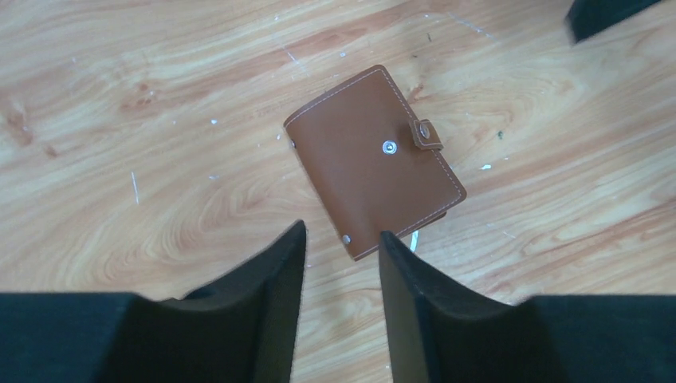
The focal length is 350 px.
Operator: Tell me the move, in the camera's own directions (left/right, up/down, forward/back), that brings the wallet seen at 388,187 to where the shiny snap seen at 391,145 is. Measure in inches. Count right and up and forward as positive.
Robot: [0.1, 1.1, 0.0]
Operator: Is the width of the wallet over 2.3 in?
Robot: Yes
